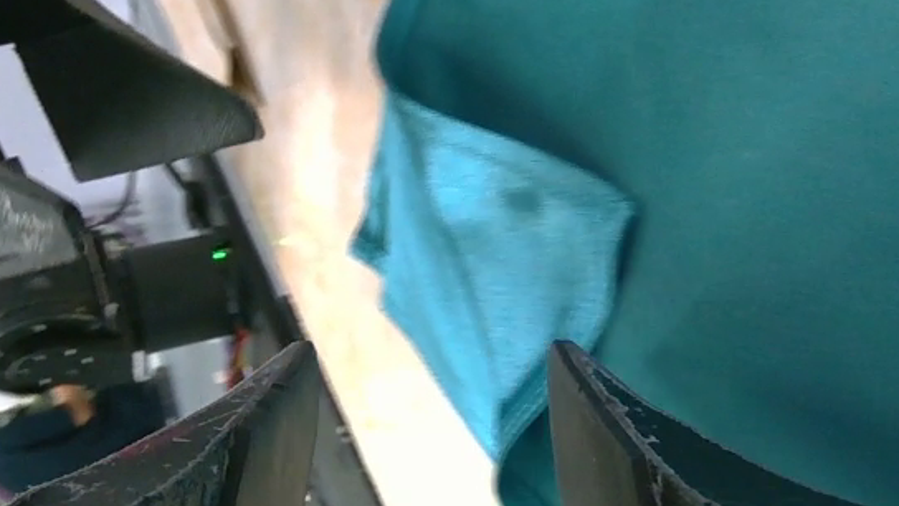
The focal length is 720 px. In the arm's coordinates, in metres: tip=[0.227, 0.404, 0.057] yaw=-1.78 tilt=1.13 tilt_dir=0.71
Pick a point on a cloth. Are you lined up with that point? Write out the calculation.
Cloth: at (823, 40)
Going straight down, the gripper lands at: (569, 321)
Gap right in the image ≈ 0.052 m
Gap up in the image ≈ 0.064 m
Image right, in the arm's axes = (cos(yaw), sin(yaw)) = (cos(-1.78), sin(-1.78)) = (-0.208, -0.978)
Image up, in the arm's axes = (-sin(yaw), cos(yaw)) = (0.978, -0.208)
Move = gap right × image right + gap up × image up = 0.052 × (-0.208, -0.978) + 0.064 × (0.978, -0.208) = (0.052, -0.064) m
Target = tip + move = (0.227, 0.404) + (0.052, -0.064) = (0.279, 0.340) m
Distance to move = √(0.052² + (-0.064)²) = 0.082 m
Lined up (within 0.02 m)? 0.082 ≥ 0.02, so no
